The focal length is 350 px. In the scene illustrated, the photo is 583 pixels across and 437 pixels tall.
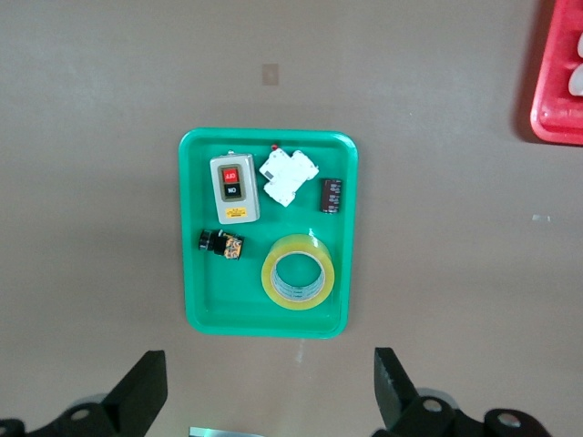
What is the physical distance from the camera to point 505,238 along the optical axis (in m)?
0.559

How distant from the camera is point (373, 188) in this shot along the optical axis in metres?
0.548

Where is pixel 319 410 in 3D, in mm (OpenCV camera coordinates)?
(46, 347, 648)

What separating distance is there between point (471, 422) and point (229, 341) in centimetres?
56.5

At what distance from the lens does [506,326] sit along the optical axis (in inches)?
23.42

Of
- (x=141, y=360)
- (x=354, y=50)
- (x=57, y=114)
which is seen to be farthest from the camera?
(x=57, y=114)

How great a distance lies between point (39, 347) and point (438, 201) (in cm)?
74.2

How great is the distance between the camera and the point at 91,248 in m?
0.588

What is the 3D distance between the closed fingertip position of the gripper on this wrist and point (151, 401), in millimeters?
54

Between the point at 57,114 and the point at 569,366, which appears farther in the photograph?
the point at 569,366

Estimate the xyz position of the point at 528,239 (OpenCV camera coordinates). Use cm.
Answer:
(37.4, 2.8, 55.8)

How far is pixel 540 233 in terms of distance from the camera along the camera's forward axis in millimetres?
555

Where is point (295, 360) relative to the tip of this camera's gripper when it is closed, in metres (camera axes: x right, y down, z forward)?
(0.012, 0.184, 0.461)

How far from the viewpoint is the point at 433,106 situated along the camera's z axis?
0.517m

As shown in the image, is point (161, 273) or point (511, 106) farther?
point (161, 273)

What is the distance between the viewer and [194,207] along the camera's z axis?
1.792 ft

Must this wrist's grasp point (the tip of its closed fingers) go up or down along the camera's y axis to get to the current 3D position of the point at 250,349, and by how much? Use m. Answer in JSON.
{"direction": "down", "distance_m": 0.162}

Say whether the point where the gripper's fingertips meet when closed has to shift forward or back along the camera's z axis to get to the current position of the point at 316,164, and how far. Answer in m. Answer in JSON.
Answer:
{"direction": "forward", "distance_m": 0.377}

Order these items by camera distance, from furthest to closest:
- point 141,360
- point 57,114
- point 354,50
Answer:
point 57,114, point 354,50, point 141,360

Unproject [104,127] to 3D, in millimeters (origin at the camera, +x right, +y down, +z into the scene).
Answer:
(-294, -146, 541)

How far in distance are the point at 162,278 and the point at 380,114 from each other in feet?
1.443

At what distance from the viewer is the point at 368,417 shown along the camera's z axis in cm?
64.8

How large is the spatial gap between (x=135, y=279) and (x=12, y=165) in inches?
10.41

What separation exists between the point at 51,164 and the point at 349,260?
0.496 meters

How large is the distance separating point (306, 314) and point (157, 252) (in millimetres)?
271

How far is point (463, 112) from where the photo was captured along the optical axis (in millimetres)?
517

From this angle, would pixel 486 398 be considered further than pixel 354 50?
Yes
